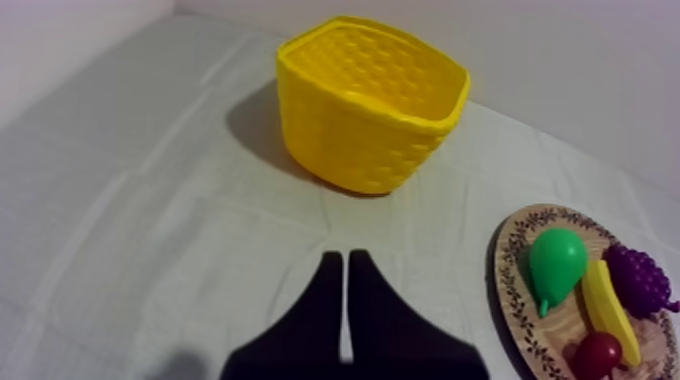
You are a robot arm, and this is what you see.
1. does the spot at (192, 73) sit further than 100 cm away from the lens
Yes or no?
No
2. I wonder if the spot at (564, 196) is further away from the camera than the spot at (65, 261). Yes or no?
Yes
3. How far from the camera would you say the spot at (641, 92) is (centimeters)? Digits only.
58.9
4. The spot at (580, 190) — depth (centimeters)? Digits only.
58.3
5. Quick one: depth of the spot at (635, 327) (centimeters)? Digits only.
37.2
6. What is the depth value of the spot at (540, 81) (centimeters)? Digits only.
63.2
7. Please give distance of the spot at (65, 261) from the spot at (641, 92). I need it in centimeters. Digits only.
93.0
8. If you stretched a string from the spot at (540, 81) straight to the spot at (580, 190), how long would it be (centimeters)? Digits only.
21.2
